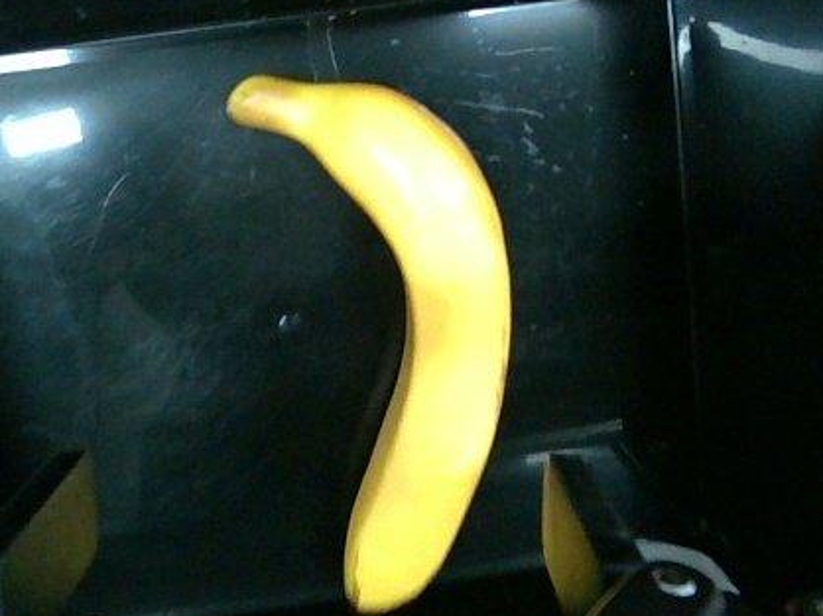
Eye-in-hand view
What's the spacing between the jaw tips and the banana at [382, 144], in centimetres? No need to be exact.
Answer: Right now, the banana at [382, 144] is 11 cm from the gripper tips.
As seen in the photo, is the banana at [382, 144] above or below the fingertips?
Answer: In the photo, the banana at [382, 144] is above the fingertips.
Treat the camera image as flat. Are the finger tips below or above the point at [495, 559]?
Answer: In the camera image, the finger tips are above the point at [495, 559].
